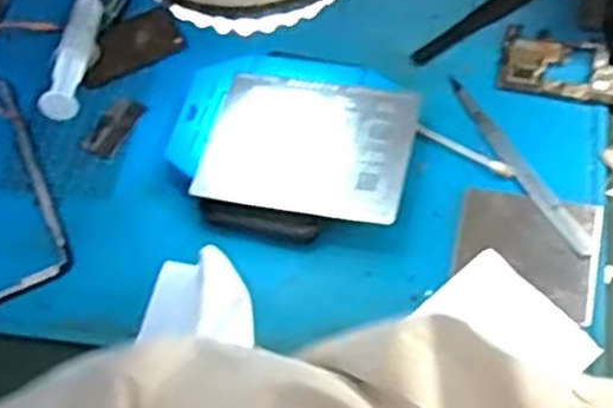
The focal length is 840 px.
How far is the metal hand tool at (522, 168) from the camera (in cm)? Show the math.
Edges: (449, 85), (592, 256)
Actual size across the view ~ 11.5 cm
Size in pixels = sqrt((592 - 449)**2 + (256 - 85)**2) = 223 px
Distance from the camera = focal length * actual size / size in pixels = 840 * 11.5 / 223 = 43.3 cm
